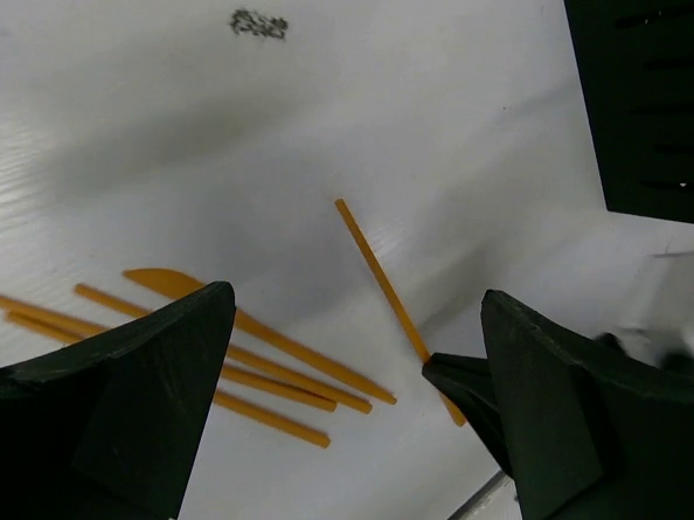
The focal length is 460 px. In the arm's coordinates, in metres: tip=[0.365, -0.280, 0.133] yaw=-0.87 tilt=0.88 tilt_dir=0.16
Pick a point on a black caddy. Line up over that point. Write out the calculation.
Black caddy: pixel (666, 87)
Going straight down, the gripper lands at: (250, 245)
Offset right in the image ≈ 0.263 m
Offset up in the image ≈ 0.098 m
Image right, in the arm's axes = (cos(yaw), sin(yaw)) = (cos(-0.87), sin(-0.87)) = (0.645, -0.764)
Image up, in the arm's axes = (-sin(yaw), cos(yaw)) = (0.764, 0.645)
Move = offset right · image right + offset up · image up = 0.263 · (0.645, -0.764) + 0.098 · (0.764, 0.645) = (0.245, -0.138) m
Goal = tip + move = (0.365, -0.280) + (0.245, -0.138) = (0.610, -0.418) m
Distance to move = √(0.245² + (-0.138)²) = 0.281 m
Lined up already (within 0.02 m)? 0.281 ≥ 0.02, so no
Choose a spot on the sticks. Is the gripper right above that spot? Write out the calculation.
Sticks: pixel (252, 362)
Going straight down, the gripper lands at: (250, 245)
Offset right in the image ≈ -0.001 m
Offset up in the image ≈ -0.067 m
Image right, in the arm's axes = (cos(yaw), sin(yaw)) = (cos(-0.87), sin(-0.87)) = (0.645, -0.764)
Image up, in the arm's axes = (-sin(yaw), cos(yaw)) = (0.764, 0.645)
Move = offset right · image right + offset up · image up = -0.001 · (0.645, -0.764) + (-0.067) · (0.764, 0.645) = (-0.052, -0.042) m
Goal = tip + move = (0.365, -0.280) + (-0.052, -0.042) = (0.313, -0.322) m
Distance to move = √((-0.052)² + (-0.042)²) = 0.067 m
Lined up (within 0.02 m)? 0.067 ≥ 0.02, so no
